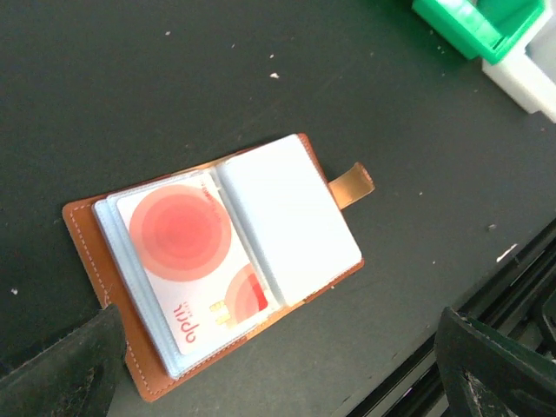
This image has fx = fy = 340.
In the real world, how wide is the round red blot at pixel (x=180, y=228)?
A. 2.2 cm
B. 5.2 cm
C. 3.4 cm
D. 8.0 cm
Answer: B.
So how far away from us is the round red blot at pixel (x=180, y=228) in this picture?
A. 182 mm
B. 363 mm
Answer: A.
